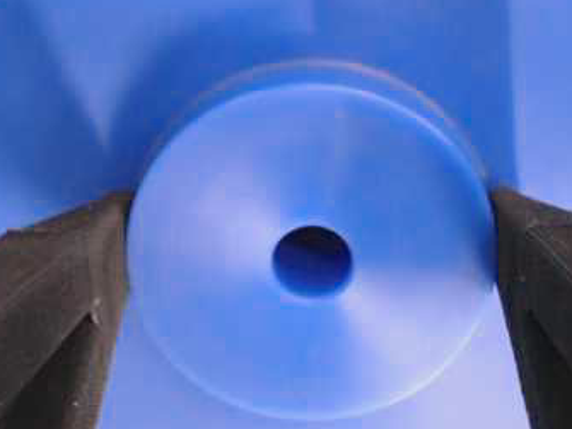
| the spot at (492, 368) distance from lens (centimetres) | 18.5 |
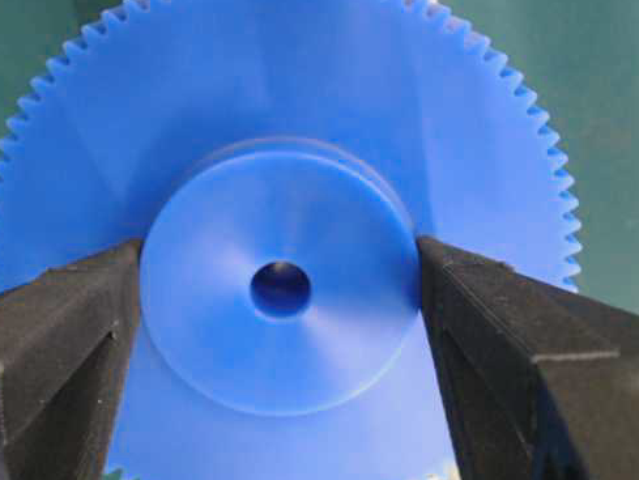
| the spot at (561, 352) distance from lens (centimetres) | 9.7 |
